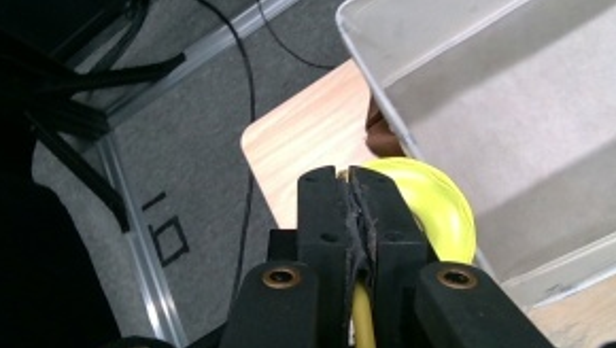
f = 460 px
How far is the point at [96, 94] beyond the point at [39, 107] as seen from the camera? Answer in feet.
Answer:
About 0.9 ft
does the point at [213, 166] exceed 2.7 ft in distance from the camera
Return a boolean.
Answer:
True
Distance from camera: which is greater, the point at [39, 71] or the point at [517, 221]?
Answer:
The point at [39, 71]
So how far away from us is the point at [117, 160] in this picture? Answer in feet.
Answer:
About 5.0 ft
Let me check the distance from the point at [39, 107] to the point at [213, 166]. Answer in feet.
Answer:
About 1.7 ft
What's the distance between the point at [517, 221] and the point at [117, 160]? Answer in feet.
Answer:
About 4.4 ft
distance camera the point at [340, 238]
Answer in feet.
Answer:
About 0.3 ft
